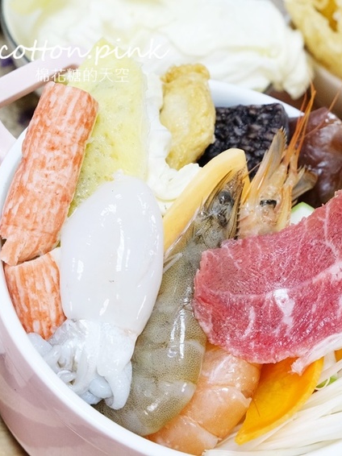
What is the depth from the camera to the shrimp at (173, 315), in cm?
26.6
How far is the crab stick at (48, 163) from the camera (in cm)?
28.1
